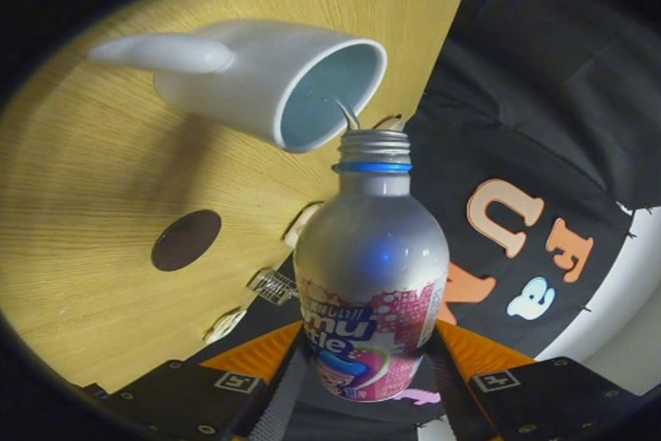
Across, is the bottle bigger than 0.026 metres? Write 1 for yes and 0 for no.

1

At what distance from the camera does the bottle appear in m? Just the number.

0.092

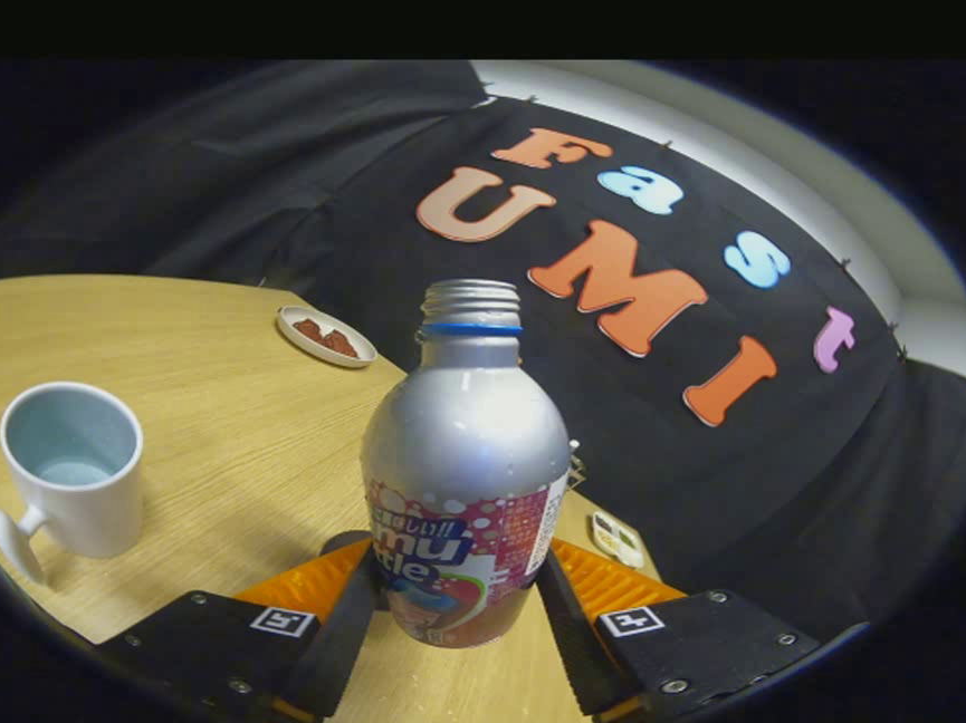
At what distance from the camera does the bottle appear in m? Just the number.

0.093

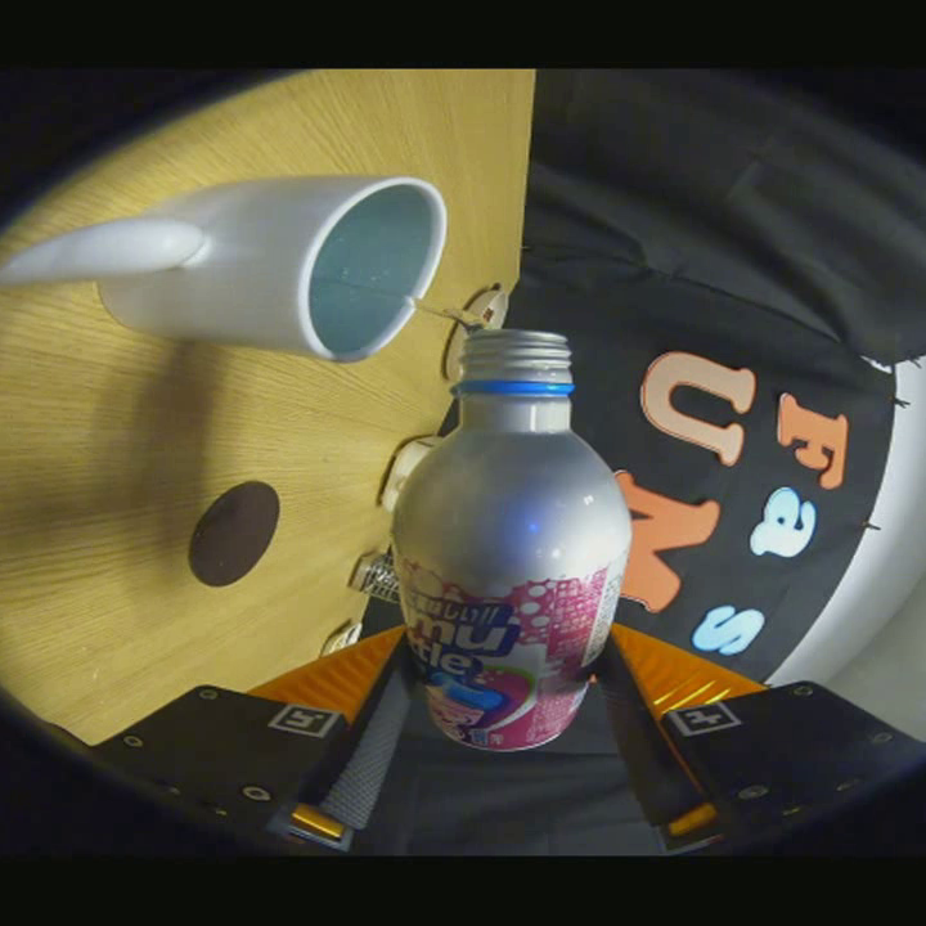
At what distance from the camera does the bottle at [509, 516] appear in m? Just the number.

0.092

